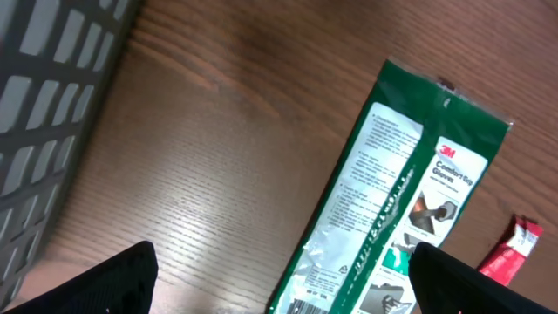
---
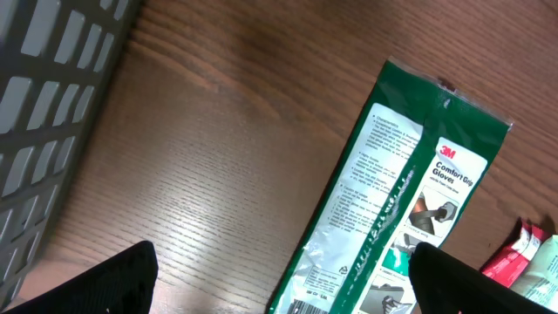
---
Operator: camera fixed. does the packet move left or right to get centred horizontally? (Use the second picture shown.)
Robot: left
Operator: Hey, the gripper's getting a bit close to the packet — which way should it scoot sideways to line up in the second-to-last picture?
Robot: right
